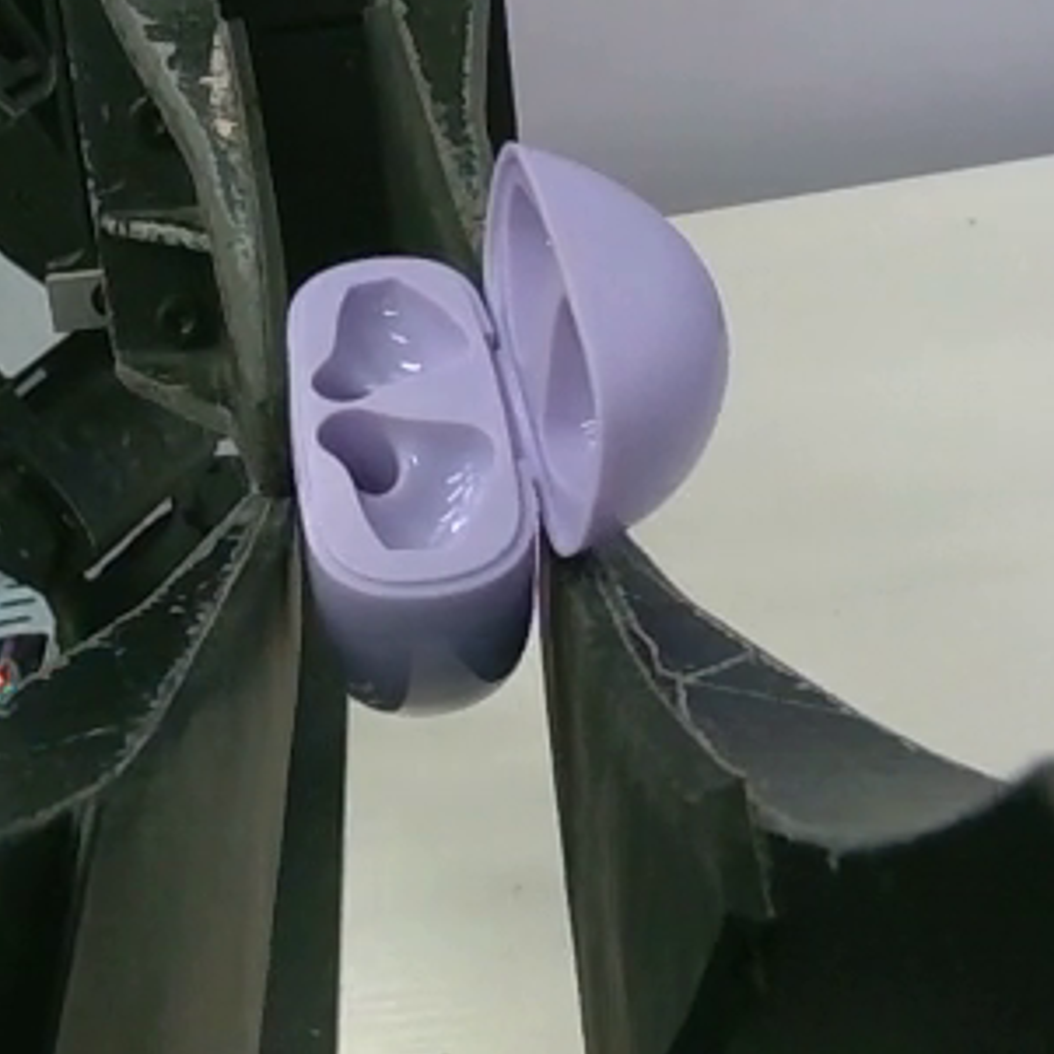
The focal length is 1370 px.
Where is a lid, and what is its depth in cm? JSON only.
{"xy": [611, 341], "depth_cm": 10.7}
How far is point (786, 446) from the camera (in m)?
0.590
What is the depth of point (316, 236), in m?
0.210
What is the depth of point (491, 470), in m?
0.118
